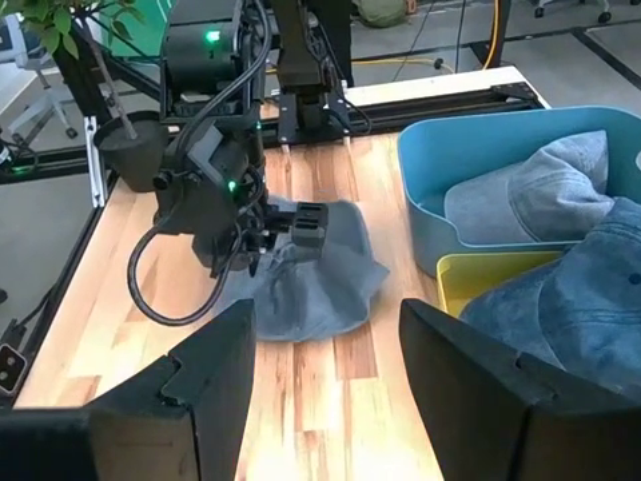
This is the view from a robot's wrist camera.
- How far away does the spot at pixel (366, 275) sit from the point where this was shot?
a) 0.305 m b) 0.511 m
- b
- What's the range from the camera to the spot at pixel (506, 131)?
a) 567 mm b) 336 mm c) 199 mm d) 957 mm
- a
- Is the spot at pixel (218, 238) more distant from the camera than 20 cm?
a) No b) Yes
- b
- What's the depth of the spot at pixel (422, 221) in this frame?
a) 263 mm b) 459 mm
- b
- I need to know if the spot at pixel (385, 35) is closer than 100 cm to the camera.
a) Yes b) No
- b
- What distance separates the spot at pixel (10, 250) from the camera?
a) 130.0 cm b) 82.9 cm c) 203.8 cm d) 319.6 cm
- c
